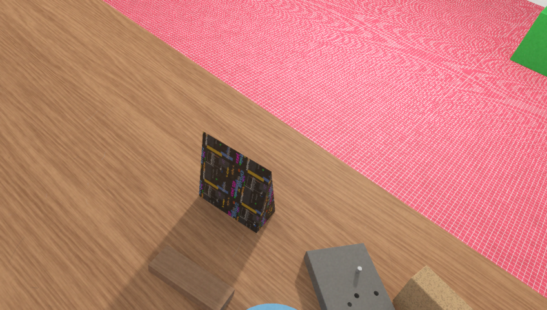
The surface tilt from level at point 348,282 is 0 deg.
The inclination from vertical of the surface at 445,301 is 90 deg.
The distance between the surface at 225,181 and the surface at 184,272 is 0.108 meters.
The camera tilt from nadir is 47 deg.
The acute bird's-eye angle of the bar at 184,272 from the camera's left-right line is 30 deg.
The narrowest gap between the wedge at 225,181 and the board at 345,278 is 0.063 meters.
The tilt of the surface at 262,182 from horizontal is 90 deg.
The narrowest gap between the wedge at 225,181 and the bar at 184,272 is 0.081 meters.
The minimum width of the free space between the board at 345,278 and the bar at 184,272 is 0.089 meters.
